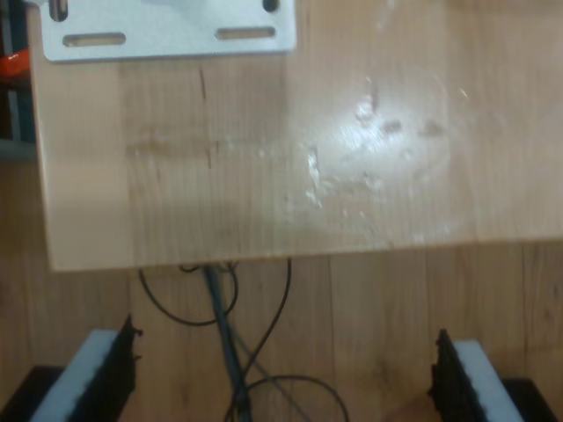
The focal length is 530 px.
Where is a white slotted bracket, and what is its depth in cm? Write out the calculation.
Location: (168, 30)
Opposite edges: (41, 30), (296, 30)
Size in the image = 296 - 41 = 255 px
True size: about 12.5 cm
Distance from the camera = focal length * true size / size in the image = 530 * 12.5 / 255 = 26.0 cm
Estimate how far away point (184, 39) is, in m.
0.270
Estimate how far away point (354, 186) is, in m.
0.293
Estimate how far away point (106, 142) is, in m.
0.277
